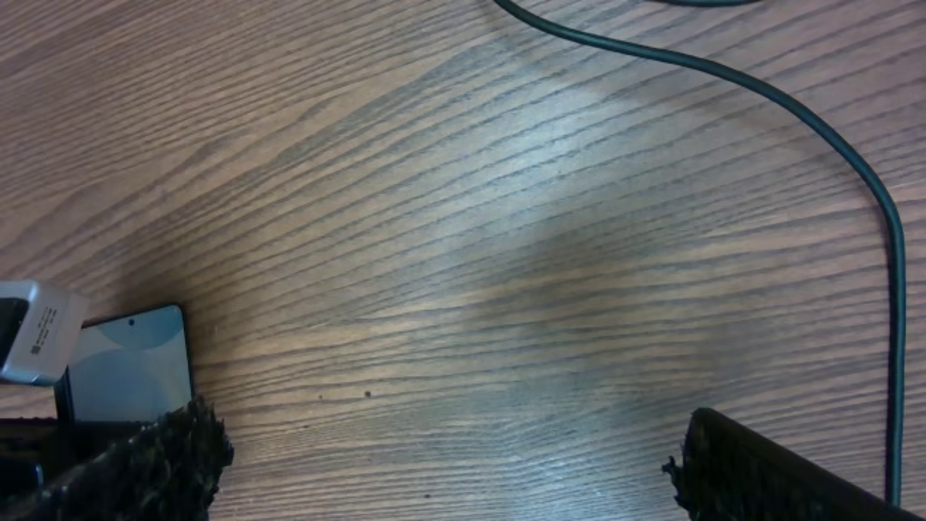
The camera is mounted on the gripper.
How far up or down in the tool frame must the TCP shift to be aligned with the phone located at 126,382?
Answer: down by 0.094 metres
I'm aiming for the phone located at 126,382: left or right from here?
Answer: left
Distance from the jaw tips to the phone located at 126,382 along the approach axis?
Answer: ~0.127 metres
